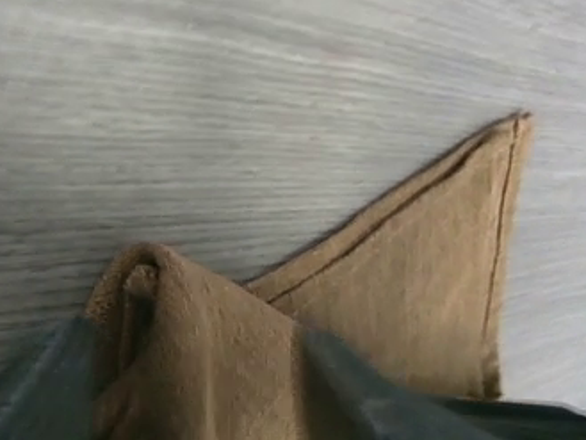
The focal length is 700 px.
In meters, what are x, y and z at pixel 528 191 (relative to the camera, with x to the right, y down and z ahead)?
(0.097, -0.012, 0.305)

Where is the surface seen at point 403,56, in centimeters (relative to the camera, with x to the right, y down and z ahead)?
(3.1, -4.6, 20.6)

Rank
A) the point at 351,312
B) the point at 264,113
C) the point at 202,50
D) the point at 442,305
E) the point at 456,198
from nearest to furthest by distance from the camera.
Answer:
the point at 202,50 → the point at 264,113 → the point at 351,312 → the point at 456,198 → the point at 442,305

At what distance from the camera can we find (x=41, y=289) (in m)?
0.142

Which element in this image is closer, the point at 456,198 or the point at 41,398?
the point at 41,398

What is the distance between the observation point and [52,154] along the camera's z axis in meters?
0.133

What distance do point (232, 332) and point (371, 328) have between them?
9.3 cm

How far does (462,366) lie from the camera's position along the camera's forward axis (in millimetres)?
314

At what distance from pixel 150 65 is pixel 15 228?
0.043 meters

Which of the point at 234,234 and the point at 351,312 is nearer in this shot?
the point at 234,234

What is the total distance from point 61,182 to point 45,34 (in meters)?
0.029

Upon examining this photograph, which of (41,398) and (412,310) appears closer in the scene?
(41,398)

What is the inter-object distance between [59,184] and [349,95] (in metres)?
0.089

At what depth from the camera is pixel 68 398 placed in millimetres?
112

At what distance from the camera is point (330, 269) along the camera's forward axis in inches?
8.49

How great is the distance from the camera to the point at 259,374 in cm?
16.6

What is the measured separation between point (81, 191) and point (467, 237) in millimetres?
175

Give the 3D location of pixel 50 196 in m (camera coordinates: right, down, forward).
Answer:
(-0.048, -0.005, 0.136)

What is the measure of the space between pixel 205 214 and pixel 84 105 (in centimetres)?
4.5

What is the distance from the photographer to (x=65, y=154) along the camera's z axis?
0.135m

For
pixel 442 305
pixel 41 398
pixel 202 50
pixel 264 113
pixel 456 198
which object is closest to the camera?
pixel 41 398

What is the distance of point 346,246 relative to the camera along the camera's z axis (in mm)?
218

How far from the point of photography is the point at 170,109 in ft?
0.493
